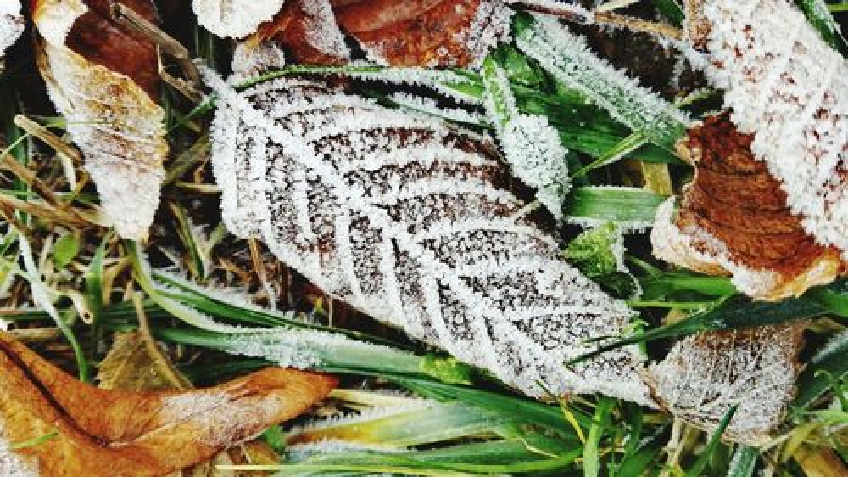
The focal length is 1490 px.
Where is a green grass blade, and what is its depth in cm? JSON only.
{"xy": [721, 319], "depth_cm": 23.3}
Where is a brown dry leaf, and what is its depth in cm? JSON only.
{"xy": [740, 221], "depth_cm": 22.4}
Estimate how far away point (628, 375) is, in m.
0.241
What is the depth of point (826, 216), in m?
0.220
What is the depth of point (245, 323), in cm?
26.4
